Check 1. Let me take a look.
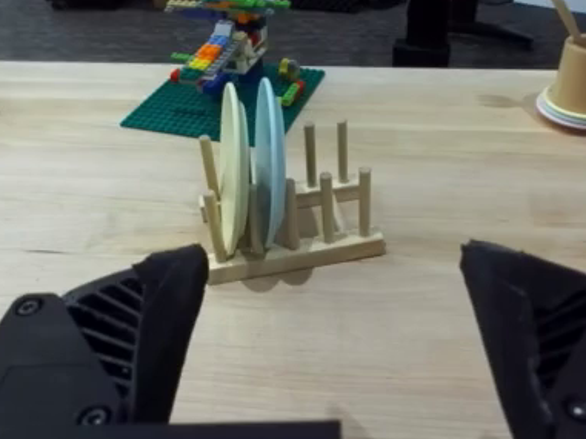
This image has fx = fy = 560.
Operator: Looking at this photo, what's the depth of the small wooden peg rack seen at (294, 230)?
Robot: That's 0.388 m.
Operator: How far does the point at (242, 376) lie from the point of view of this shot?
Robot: Around 0.334 m.
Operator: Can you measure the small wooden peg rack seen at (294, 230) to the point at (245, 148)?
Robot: Close to 0.078 m.
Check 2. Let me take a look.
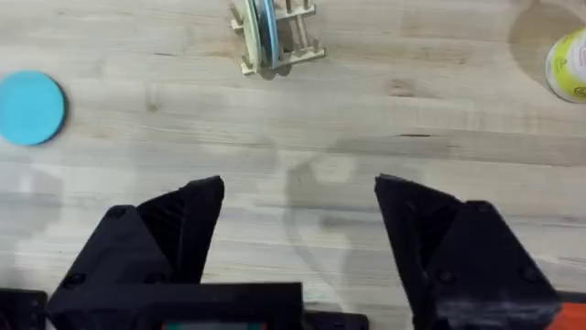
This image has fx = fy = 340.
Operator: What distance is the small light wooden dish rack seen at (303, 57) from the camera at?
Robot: 0.498 m or so.
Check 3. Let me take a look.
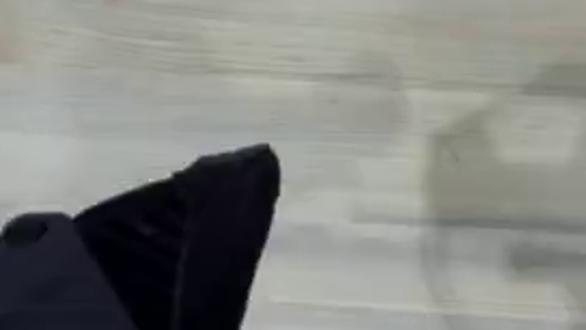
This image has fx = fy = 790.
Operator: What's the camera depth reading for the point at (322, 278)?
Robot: It's 0.528 m away.
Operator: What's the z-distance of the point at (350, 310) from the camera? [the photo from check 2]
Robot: Roughly 0.509 m.
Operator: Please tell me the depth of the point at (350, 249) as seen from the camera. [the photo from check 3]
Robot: Around 0.523 m.
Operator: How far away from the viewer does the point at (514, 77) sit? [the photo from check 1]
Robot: Depth: 0.601 m.
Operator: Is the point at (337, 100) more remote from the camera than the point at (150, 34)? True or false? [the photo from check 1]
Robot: False
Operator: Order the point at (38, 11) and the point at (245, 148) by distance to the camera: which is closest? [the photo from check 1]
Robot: It's the point at (245, 148).
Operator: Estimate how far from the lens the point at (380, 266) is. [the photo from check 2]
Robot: Approximately 0.509 m.
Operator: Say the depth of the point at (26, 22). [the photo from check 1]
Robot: The depth is 3.181 m.
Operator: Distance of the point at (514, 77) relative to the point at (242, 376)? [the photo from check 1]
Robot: Roughly 0.456 m in a straight line.
